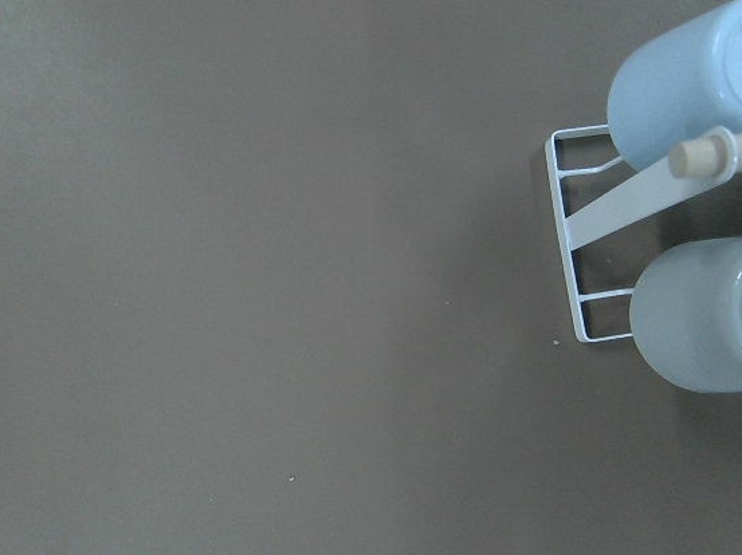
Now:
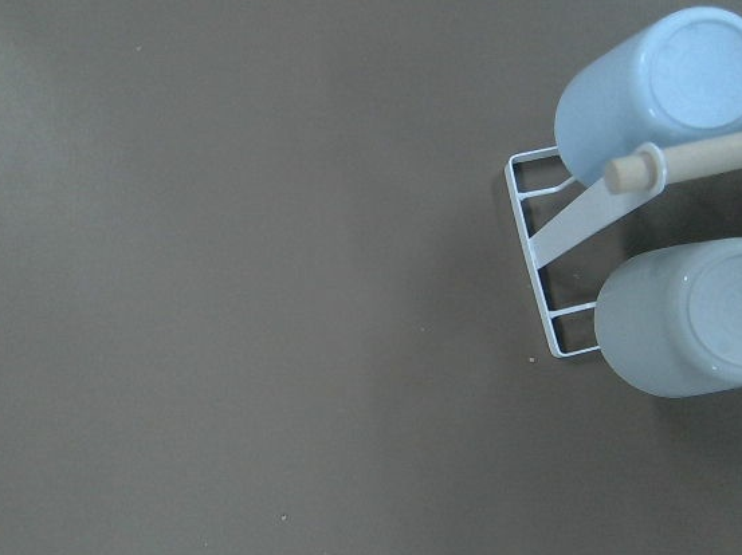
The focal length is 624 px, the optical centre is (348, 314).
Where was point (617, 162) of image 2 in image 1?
[686, 145]
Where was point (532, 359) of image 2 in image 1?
[555, 343]
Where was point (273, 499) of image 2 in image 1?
[282, 463]
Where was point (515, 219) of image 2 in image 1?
[552, 197]
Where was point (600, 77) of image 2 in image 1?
[667, 53]
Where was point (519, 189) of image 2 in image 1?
[559, 167]
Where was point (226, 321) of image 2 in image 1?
[246, 279]
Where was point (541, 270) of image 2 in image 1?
[574, 252]
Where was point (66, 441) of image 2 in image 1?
[76, 389]
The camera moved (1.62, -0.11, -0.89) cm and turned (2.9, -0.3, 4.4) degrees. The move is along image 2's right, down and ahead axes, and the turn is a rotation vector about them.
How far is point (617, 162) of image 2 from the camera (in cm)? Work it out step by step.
Match in image 1: (686, 145)
Lens distortion: small
Without the rotation = (686, 145) rotated by (-2.9, 0.3, -4.4) degrees = (673, 153)
Parallax in x = 673 − 617 = 56 px
Pixels from centre = 673 − 348 = 325 px
Depth = (focal length × move right − pixels from centre × move ahead) / parallax = (624 × 1.62 − 325 × (-0.89)) / 56 = (1010.88 − (-289.25)) / 56 = 1300.13 / 56 = 23.2 cm
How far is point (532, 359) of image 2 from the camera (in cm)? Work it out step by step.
Match in image 1: (555, 343)
Lens distortion: small
Without the rotation = (555, 343) rotated by (-2.9, 0.3, -4.4) degrees = (562, 359)
Parallax in x = 562 − 532 = 30 px
Pixels from centre = 562 − 348 = 214 px
Depth = (focal length × move right − pixels from centre × move ahead) / parallax = (624 × 1.62 − 214 × (-0.89)) / 30 = (1010.88 − (-190.46)) / 30 = 1201.34 / 30 = 40.0 cm
